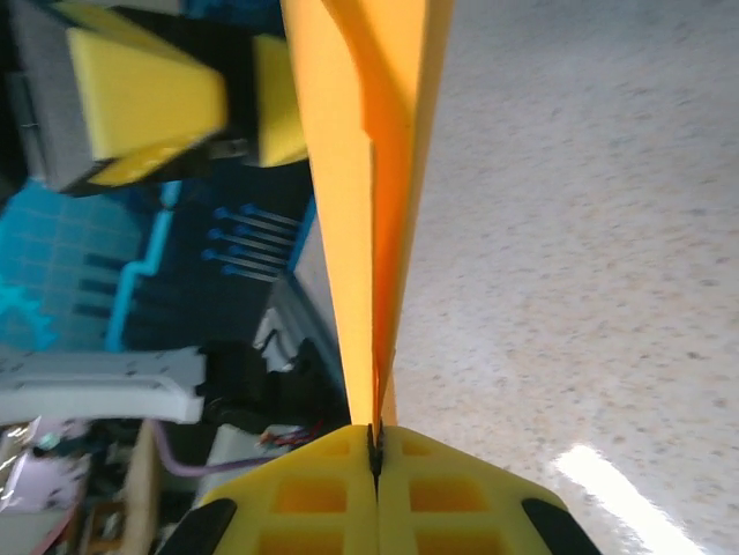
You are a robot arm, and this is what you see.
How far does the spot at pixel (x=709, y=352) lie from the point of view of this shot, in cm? 21.6
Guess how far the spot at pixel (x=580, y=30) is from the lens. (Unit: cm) 32.7
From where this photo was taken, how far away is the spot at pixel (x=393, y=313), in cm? 8.1
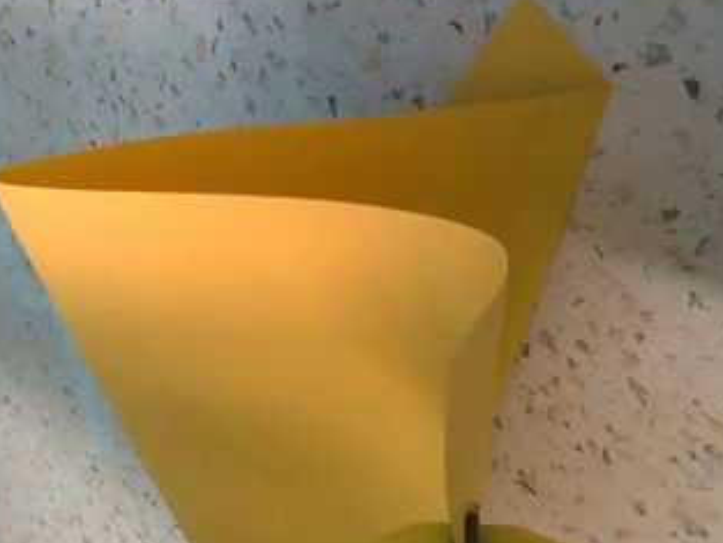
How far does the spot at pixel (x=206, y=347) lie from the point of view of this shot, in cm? 13.4
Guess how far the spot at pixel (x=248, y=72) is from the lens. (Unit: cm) 15.2
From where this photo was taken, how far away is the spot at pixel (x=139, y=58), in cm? 17.2
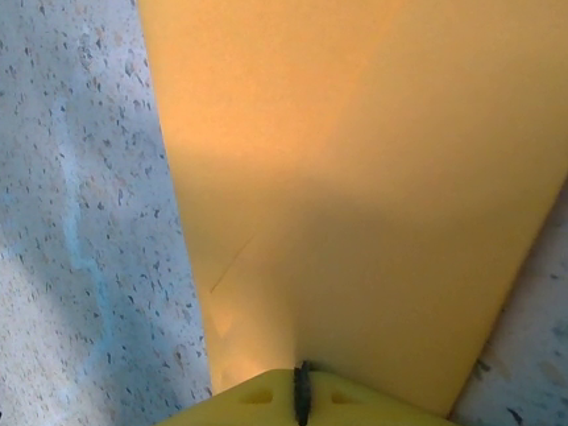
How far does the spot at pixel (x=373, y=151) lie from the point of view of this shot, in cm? 7.0
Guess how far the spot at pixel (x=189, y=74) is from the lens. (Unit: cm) 9.6
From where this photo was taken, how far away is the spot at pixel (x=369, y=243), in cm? 7.5
